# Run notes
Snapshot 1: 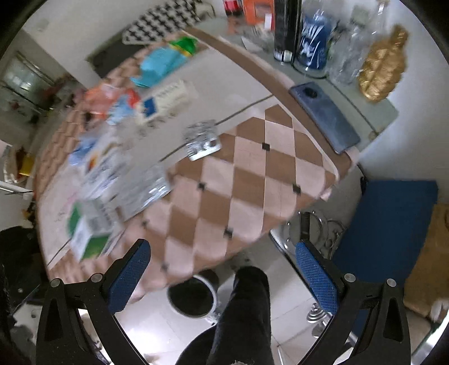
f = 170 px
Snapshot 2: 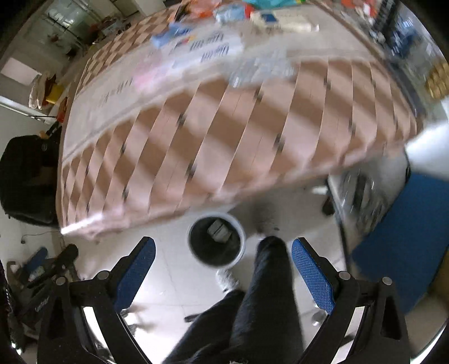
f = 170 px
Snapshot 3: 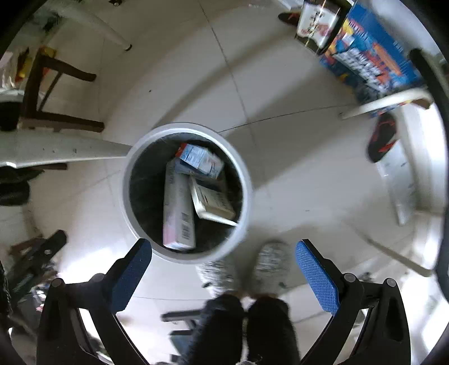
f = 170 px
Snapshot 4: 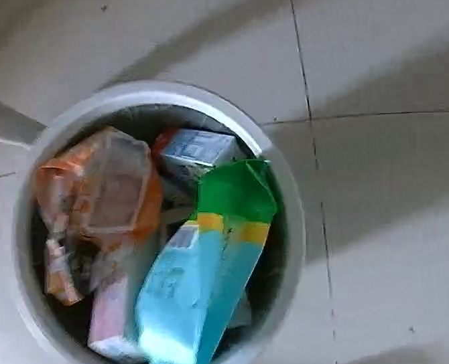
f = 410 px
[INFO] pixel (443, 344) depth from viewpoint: 49.8 cm
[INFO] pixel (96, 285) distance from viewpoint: 32.4 cm
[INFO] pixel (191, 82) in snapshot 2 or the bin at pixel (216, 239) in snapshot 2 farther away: the bin at pixel (216, 239) in snapshot 2
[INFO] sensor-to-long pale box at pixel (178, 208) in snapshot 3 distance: 29.9 cm
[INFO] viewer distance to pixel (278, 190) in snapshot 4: 27.5 cm
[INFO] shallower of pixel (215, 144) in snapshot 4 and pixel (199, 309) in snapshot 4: pixel (199, 309) in snapshot 4
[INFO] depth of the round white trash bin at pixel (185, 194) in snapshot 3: 32.2 cm
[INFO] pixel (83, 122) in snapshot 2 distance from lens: 32.1 cm
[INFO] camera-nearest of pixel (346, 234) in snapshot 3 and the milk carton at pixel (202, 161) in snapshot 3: the milk carton at pixel (202, 161) in snapshot 3
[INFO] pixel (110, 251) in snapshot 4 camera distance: 32.7 cm
